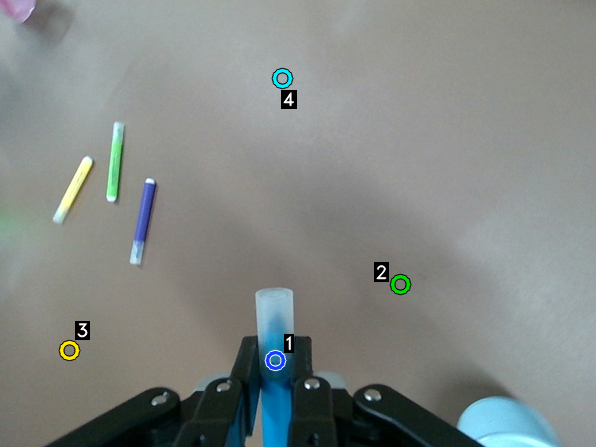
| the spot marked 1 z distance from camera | 15 centimetres. |
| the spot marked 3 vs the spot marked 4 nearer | The spot marked 4. |
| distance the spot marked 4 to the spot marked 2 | 31 centimetres. |
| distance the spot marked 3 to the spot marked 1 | 61 centimetres. |
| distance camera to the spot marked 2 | 39 centimetres. |
